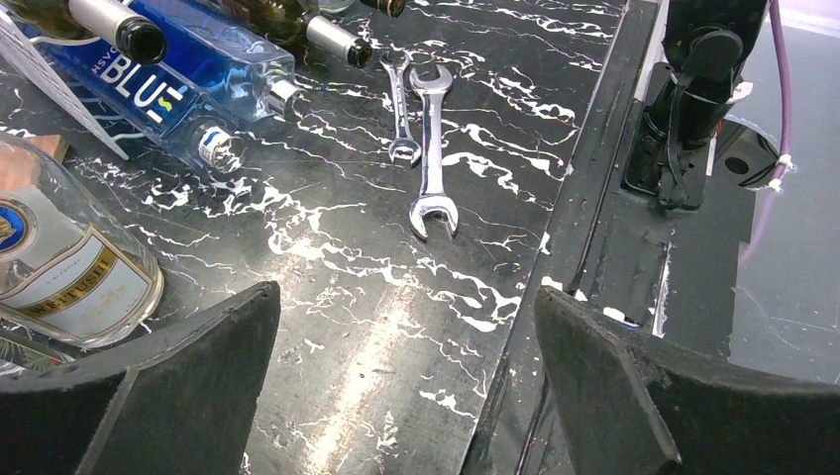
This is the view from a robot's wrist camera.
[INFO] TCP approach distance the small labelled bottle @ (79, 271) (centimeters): 7
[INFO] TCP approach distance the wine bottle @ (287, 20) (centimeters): 39
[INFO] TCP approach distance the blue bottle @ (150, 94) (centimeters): 24
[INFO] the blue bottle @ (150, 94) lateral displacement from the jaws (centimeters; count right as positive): -22
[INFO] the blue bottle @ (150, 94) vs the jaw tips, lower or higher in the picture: higher
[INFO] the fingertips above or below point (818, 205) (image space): below
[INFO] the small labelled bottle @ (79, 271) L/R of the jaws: left
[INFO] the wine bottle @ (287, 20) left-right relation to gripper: left
